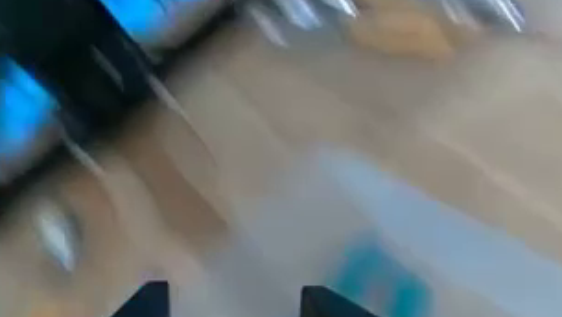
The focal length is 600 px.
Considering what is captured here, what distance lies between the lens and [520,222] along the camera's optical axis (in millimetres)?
336

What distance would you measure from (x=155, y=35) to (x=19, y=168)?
210mm

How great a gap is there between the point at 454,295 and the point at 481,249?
31 mm

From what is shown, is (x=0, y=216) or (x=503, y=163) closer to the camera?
(x=503, y=163)

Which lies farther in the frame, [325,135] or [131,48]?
[131,48]

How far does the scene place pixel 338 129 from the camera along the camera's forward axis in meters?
0.46

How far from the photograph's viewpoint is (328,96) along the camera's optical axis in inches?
19.18

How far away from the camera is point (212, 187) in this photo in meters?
0.48

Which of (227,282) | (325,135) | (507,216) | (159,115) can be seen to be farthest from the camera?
(159,115)

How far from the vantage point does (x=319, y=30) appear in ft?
1.80

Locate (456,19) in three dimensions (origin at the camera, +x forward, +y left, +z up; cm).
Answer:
(46.1, -12.3, 9.9)

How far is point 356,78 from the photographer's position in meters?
0.48

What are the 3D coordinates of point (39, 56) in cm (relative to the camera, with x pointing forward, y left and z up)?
(56.3, 23.5, 10.0)

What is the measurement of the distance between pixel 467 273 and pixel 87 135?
42.7cm

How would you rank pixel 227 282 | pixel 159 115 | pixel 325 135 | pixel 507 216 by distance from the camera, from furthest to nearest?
pixel 159 115 > pixel 325 135 > pixel 227 282 > pixel 507 216

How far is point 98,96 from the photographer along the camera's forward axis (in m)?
0.60

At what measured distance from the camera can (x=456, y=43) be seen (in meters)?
0.45

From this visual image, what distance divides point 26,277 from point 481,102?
1.340 ft

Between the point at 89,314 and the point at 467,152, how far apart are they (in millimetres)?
298

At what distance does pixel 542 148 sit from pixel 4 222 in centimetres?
51.9

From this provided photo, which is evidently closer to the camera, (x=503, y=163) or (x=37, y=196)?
(x=503, y=163)

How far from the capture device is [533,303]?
11.88 inches

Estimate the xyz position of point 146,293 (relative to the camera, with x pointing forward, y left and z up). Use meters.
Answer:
(0.094, 0.022, -0.022)
